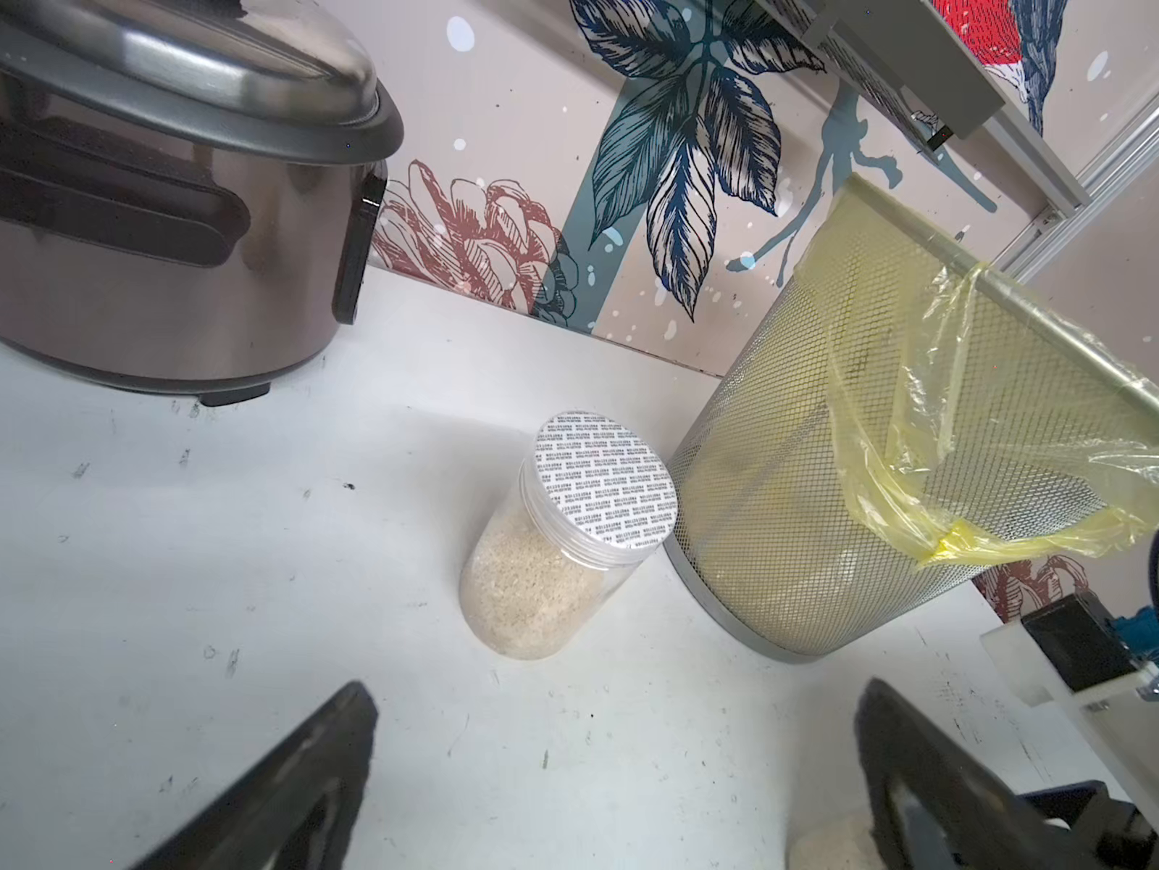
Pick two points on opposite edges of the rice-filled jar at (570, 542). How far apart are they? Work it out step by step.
Actual size: about 14.0 cm
Endpoints: (509, 655), (631, 432)
Apparent size = sqrt((631 - 509)^2 + (655 - 432)^2) = 254 px
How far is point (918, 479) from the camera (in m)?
0.270
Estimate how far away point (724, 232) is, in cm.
62.1
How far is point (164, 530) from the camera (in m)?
0.246
